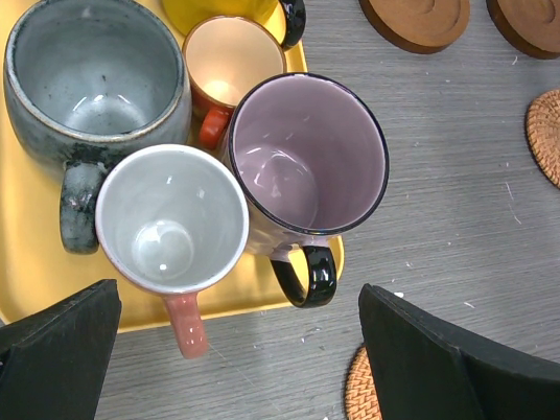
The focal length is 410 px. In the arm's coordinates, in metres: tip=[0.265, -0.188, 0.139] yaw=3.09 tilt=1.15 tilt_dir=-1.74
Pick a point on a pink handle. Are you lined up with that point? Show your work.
Pink handle: at (183, 305)
Going straight down, the gripper lands at: (187, 315)
Gap right in the picture: about -0.013 m
Gap up in the picture: about -0.002 m
Picture right, in the arm's axes = (cos(yaw), sin(yaw)) = (cos(3.09), sin(3.09)) = (-0.999, 0.052)
Picture up, in the arm's axes = (-sin(yaw), cos(yaw)) = (-0.052, -0.999)
Move = gap right * picture right + gap up * picture up = -0.013 * (-0.999, 0.052) + (-0.002) * (-0.052, -0.999) = (0.013, 0.001) m
Goal = tip + move = (0.265, -0.188) + (0.013, 0.001) = (0.278, -0.187) m
Distance to move = sqrt(0.013^2 + 0.001^2) = 0.013 m
Lined up (within 0.02 m)? 0.013 < 0.02, so yes
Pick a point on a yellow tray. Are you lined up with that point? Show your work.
Yellow tray: at (33, 274)
Going straight down, the gripper lands at: (187, 315)
Gap right in the picture: about -0.094 m
Gap up in the picture: about 0.020 m
Picture right, in the arm's axes = (cos(yaw), sin(yaw)) = (cos(3.09), sin(3.09)) = (-0.999, 0.052)
Picture up, in the arm's axes = (-sin(yaw), cos(yaw)) = (-0.052, -0.999)
Move = gap right * picture right + gap up * picture up = -0.094 * (-0.999, 0.052) + 0.020 * (-0.052, -0.999) = (0.093, -0.025) m
Goal = tip + move = (0.265, -0.188) + (0.093, -0.025) = (0.358, -0.213) m
Distance to move = sqrt(0.093^2 + (-0.025)^2) = 0.096 m
Lined up (within 0.02 m)? 0.096 >= 0.02, so no
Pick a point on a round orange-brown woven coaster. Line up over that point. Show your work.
Round orange-brown woven coaster: at (552, 121)
Going straight down, the gripper lands at: (187, 315)
Gap right in the picture: about 0.329 m
Gap up in the picture: about 0.187 m
Picture right, in the arm's axes = (cos(yaw), sin(yaw)) = (cos(3.09), sin(3.09)) = (-0.999, 0.052)
Picture up, in the arm's axes = (-sin(yaw), cos(yaw)) = (-0.052, -0.999)
Move = gap right * picture right + gap up * picture up = 0.329 * (-0.999, 0.052) + 0.187 * (-0.052, -0.999) = (-0.338, -0.170) m
Goal = tip + move = (0.265, -0.188) + (-0.338, -0.170) = (-0.073, -0.358) m
Distance to move = sqrt((-0.338)^2 + (-0.170)^2) = 0.378 m
Lined up already (within 0.02 m)? 0.378 >= 0.02, so no
